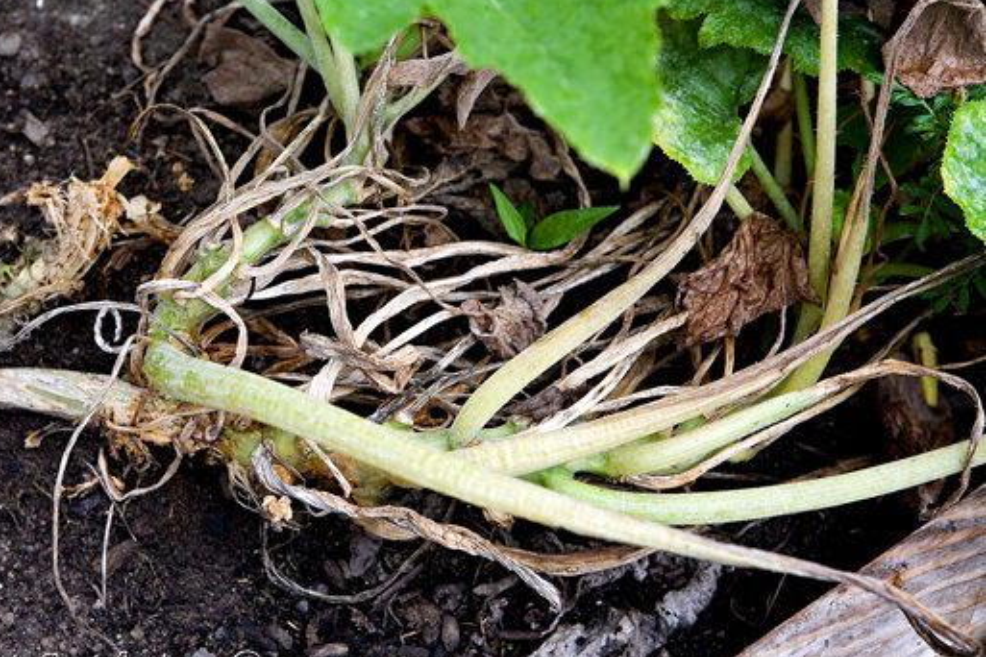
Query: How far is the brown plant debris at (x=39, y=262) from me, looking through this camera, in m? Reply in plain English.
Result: The depth at the brown plant debris at (x=39, y=262) is 0.788 metres.
